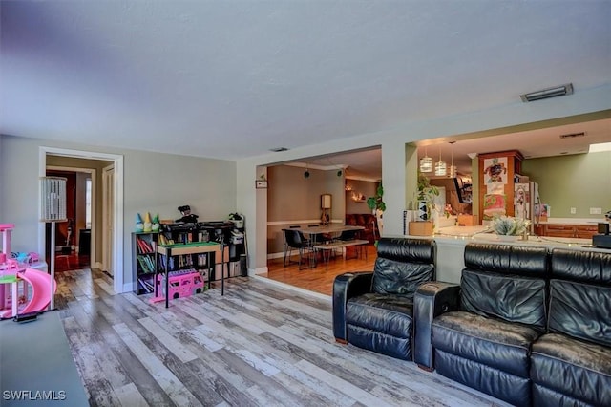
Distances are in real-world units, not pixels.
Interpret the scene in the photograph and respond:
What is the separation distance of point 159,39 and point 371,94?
1677 millimetres

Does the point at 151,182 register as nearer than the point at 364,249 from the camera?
Yes

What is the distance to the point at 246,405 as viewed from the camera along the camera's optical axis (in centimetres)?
215

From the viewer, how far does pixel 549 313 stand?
2426 mm

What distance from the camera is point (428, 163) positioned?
4.30 m

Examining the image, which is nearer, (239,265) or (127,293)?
(127,293)

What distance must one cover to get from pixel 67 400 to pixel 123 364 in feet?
6.01

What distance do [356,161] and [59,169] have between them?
6.49 metres

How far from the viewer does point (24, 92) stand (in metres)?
2.55

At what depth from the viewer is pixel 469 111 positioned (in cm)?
308

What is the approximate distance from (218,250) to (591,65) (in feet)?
17.2

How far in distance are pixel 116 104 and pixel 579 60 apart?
12.2 ft

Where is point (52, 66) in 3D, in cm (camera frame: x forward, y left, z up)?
(210, 175, 95)

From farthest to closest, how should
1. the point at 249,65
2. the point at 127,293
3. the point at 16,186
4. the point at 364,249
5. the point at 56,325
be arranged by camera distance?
the point at 364,249 → the point at 127,293 → the point at 16,186 → the point at 249,65 → the point at 56,325

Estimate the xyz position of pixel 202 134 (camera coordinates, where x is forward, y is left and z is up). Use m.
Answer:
(4.09, 1.38, 0.93)

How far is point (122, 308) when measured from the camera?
13.8 ft

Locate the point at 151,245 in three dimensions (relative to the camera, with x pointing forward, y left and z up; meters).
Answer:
(5.13, 2.60, -0.70)

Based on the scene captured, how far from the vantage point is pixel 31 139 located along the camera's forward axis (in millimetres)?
4219

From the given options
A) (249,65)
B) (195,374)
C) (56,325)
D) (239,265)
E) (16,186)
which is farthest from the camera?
(239,265)

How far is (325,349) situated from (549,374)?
1.75 m

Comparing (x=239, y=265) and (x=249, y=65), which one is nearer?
(x=249, y=65)

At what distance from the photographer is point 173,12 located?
153 centimetres

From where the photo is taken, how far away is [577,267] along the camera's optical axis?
2375 millimetres
